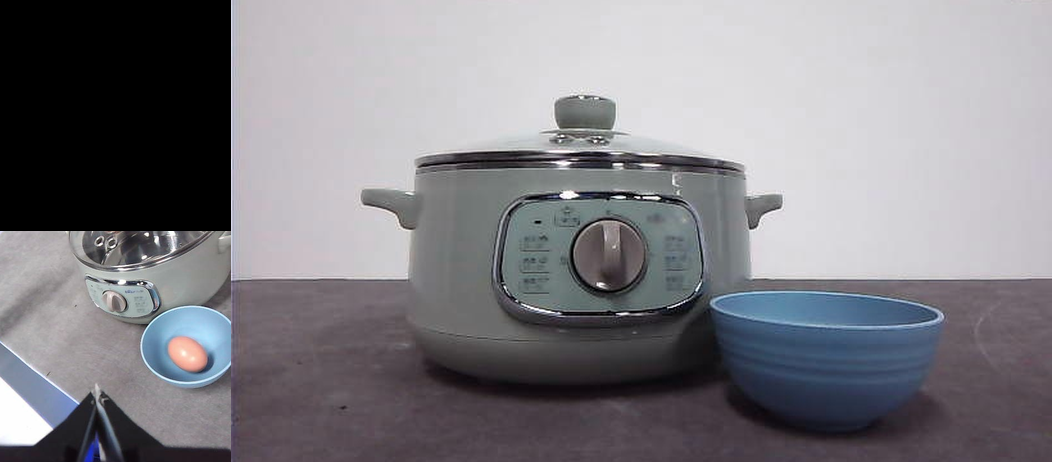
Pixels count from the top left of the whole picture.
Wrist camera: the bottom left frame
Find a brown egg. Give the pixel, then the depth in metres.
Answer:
(188,354), 0.341 metres

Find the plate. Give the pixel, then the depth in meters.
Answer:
(218,330), 0.354 meters

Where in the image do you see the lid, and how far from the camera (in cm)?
(137, 241), 46.9 cm

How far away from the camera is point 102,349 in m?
0.436

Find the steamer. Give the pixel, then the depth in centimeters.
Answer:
(160, 269), 31.8 centimeters

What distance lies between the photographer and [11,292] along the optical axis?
607 mm

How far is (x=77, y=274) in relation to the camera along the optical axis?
1.862 ft

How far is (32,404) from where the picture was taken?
433 millimetres

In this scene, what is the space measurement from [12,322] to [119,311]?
289 mm

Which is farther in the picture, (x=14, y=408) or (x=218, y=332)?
(x=14, y=408)

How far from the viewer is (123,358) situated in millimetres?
415

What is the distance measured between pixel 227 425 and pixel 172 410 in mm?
67

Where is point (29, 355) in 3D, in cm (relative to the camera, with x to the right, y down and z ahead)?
(-16.7, 1.8, 47.7)

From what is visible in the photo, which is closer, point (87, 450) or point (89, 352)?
point (87, 450)

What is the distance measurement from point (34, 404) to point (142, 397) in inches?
7.76

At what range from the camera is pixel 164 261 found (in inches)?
12.24

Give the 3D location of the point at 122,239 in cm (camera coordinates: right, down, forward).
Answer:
(1.1, -19.5, 46.1)

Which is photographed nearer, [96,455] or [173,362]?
[96,455]

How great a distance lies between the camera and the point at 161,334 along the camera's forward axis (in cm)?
37.8

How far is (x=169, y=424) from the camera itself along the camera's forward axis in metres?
0.339

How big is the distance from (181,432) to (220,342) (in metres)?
0.132
